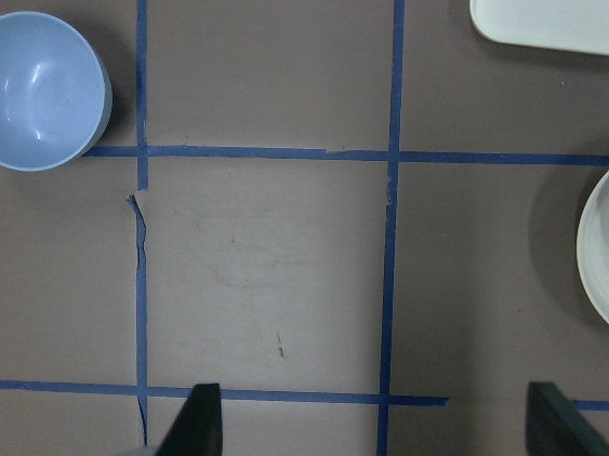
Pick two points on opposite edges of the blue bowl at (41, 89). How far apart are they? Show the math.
True span ~ 12.9 cm
Edge pixels: (47, 14), (47, 169)
Span in the image = 169 - 14 = 155 px
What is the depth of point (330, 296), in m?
0.486
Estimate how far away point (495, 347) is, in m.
0.486
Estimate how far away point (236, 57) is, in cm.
47.0
